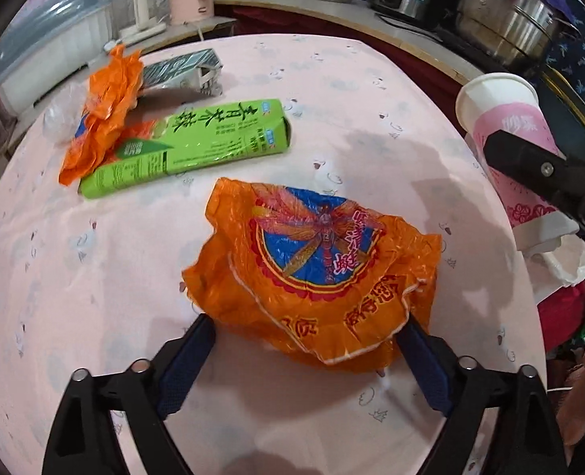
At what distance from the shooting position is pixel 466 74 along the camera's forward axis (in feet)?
0.918

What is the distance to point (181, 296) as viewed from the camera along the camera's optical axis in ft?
0.398

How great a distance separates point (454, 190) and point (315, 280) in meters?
0.153

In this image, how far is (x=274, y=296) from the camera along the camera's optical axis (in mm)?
93

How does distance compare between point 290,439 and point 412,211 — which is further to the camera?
point 412,211

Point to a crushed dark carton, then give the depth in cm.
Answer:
(181, 70), 15.9 cm

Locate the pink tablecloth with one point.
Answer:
(82, 304)

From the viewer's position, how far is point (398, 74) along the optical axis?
266 millimetres

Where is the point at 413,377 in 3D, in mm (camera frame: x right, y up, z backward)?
(65, -76, -106)

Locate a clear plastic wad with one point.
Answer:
(58, 112)

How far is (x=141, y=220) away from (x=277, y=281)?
4.21 inches

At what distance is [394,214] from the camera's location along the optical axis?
0.153 metres

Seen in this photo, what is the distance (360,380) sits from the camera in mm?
106

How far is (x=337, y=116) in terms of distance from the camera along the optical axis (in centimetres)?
20.1

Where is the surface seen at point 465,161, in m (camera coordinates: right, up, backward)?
(0.164, 0.075, -0.186)

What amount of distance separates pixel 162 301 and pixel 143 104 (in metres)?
0.220

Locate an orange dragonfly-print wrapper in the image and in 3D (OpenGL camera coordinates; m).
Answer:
(318, 273), at (0.010, -0.014, -0.098)

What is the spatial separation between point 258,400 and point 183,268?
81 millimetres

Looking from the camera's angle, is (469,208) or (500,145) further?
(469,208)

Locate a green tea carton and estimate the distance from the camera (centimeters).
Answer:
(190, 141), 15.1 centimeters

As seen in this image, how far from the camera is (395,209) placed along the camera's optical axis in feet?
0.507
